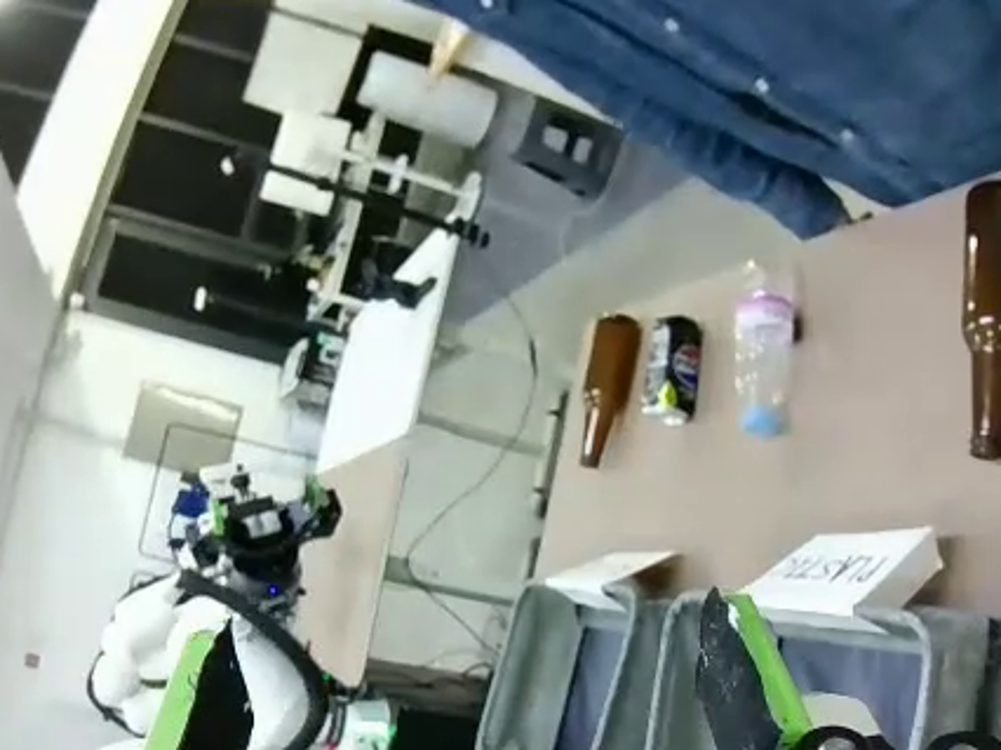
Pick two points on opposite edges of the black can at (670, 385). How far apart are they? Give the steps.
Physical size ≈ 11.7 cm
Edge pixels: (667, 424), (678, 316)
Size in pixels = sqrt((678 - 667)^2 + (424 - 316)^2) = 109 px
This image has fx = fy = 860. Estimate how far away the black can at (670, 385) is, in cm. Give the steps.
Depth = focal length * physical size / size in pixels = 860 * 11.7 / 109 = 92.3 cm
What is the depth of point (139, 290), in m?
5.328
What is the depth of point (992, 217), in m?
0.494
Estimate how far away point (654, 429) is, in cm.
96.8
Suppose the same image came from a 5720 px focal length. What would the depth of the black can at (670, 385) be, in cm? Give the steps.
Depth = focal length * physical size / size in pixels = 5720 * 11.7 / 109 = 614.0 cm
